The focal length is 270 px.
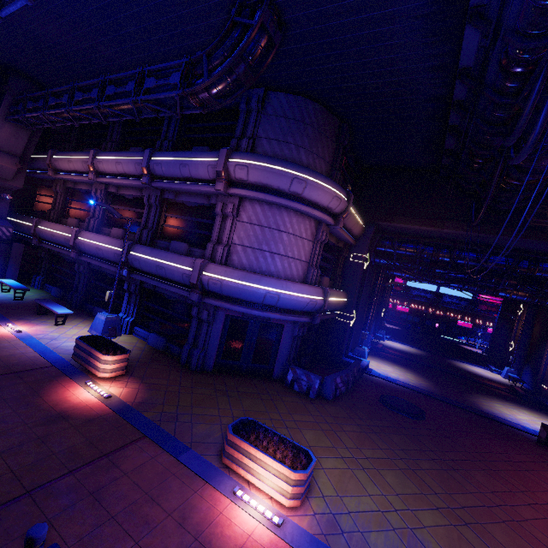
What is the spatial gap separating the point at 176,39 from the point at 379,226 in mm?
14141

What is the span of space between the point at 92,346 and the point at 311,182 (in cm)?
1033

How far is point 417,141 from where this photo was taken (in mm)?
13375

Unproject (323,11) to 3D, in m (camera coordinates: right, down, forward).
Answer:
(1.44, -7.68, 8.02)

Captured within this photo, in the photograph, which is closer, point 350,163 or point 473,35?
point 473,35

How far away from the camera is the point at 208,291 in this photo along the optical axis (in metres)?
11.4

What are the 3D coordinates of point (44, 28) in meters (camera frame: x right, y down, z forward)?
(-9.70, -10.35, 11.56)

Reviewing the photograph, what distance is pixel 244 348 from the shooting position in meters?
12.5

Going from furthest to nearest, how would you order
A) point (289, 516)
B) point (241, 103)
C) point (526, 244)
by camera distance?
point (526, 244) → point (241, 103) → point (289, 516)

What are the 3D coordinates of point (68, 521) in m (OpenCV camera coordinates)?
(-3.53, 4.24, 4.70)

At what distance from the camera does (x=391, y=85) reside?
10195 mm

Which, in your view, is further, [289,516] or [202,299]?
[202,299]

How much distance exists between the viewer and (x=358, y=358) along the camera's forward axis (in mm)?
18703

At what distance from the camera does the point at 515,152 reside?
9531 millimetres

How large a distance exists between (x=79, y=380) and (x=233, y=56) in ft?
36.9

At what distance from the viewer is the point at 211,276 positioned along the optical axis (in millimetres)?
10992

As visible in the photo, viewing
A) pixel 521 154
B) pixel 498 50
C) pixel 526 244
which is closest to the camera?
pixel 521 154

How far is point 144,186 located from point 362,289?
14869 mm

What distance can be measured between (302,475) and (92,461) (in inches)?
182

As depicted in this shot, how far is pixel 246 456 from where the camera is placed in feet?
21.3

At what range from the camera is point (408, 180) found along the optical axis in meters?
16.2

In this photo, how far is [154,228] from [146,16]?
8260 mm

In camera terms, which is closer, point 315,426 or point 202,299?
point 315,426
